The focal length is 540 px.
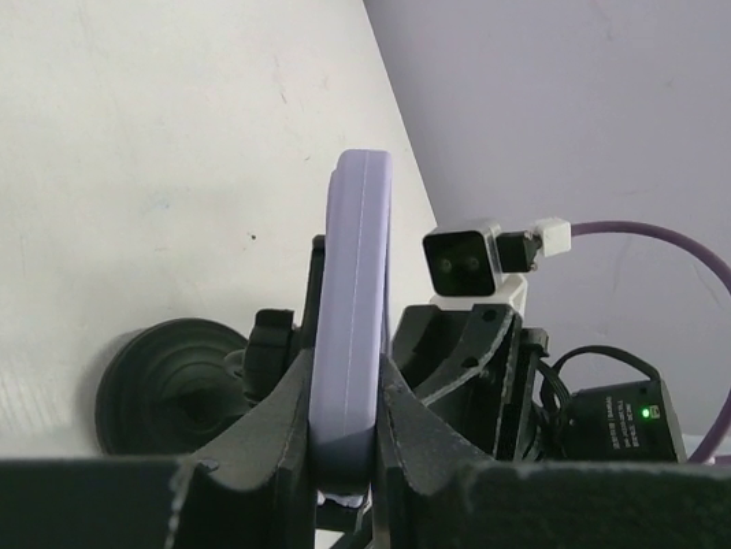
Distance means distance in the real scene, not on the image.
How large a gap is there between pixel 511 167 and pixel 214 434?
61.4 cm

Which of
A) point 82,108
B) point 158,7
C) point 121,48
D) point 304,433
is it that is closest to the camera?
point 304,433

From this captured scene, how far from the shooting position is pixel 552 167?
2.526 ft

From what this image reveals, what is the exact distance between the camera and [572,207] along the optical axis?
0.765 m

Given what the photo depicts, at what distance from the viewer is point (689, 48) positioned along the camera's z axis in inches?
26.56

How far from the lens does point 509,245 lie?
1.004ft

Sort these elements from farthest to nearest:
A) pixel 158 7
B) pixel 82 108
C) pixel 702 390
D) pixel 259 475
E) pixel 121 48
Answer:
1. pixel 702 390
2. pixel 158 7
3. pixel 121 48
4. pixel 82 108
5. pixel 259 475

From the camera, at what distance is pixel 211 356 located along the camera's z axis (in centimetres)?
35.4

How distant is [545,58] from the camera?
0.754 metres

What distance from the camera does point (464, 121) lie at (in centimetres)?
81.8

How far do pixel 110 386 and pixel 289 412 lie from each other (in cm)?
25.4

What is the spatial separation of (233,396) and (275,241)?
175mm

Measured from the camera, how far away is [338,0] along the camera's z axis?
0.738m

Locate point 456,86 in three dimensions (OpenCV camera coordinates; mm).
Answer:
(135, -278, 817)

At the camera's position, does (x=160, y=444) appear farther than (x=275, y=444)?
Yes

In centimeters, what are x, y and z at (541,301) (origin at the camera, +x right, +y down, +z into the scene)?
(26.2, 4.1, 80.6)

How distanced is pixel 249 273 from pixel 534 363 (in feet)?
0.831

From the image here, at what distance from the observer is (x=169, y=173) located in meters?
0.405

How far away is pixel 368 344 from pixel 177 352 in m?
0.267

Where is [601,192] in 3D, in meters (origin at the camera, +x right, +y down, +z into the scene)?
(0.322, -0.111, 0.745)

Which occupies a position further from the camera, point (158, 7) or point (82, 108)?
point (158, 7)

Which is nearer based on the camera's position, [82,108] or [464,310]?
[464,310]

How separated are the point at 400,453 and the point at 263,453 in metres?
0.020
